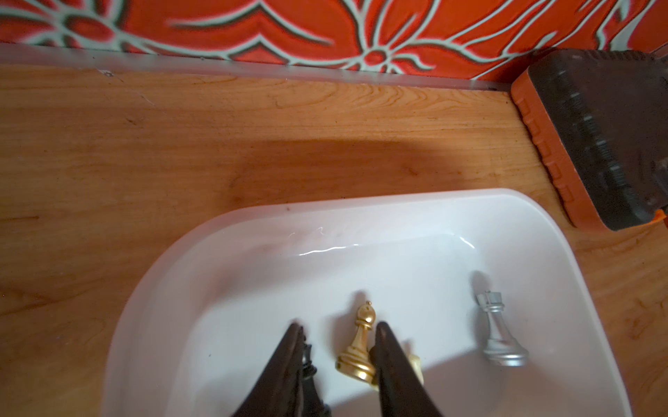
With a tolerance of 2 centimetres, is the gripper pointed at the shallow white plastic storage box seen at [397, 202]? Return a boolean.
false
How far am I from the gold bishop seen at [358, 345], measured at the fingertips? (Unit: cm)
5.8 centimetres
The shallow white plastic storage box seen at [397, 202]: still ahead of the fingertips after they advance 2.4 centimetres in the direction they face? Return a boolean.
true
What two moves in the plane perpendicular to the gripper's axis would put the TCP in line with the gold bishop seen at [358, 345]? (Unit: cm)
1.3 centimetres right / 5.0 centimetres down
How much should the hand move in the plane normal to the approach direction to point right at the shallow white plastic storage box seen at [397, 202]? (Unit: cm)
3.1 centimetres right / 3.2 centimetres up
